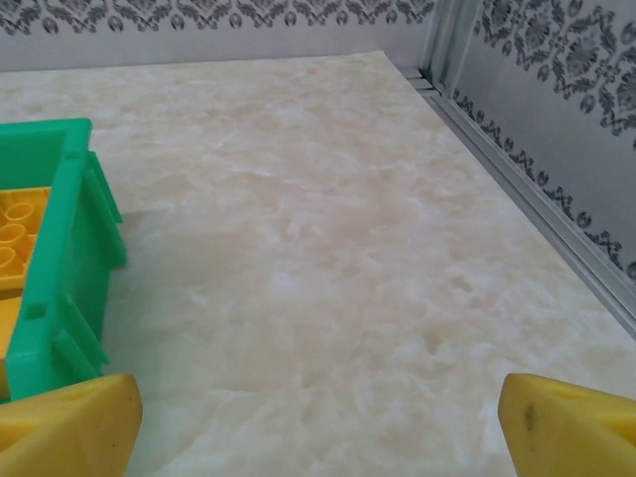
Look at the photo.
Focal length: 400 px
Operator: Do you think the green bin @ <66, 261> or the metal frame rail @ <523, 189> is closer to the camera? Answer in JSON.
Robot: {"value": "green bin"}
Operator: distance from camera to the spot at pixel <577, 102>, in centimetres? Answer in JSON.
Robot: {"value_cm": 33.5}
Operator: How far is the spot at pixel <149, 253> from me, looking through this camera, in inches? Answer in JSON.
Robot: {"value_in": 9.8}
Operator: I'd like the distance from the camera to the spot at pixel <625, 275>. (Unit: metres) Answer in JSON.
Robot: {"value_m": 0.291}
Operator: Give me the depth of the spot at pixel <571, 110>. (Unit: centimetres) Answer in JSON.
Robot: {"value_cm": 34.2}
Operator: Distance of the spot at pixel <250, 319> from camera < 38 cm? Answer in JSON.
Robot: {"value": true}
